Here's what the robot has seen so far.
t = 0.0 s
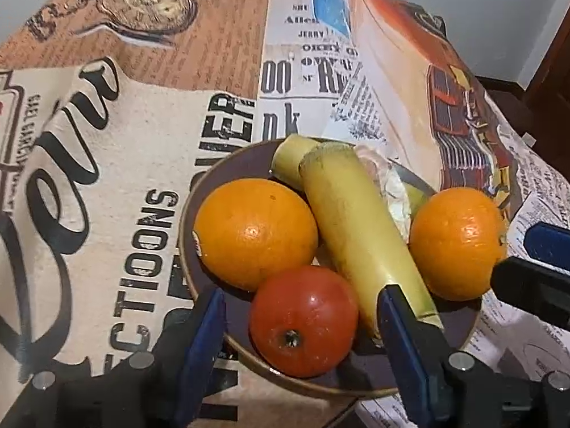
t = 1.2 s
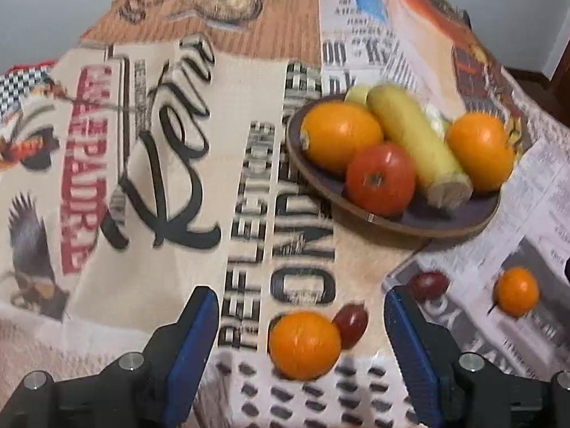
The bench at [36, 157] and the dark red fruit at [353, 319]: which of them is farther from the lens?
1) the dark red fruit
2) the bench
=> 2
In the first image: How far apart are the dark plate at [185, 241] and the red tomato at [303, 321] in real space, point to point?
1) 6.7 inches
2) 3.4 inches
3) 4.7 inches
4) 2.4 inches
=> 2
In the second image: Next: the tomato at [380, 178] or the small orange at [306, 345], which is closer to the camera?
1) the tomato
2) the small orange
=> 2
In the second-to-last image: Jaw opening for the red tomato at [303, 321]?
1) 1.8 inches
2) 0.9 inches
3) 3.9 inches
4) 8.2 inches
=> 1
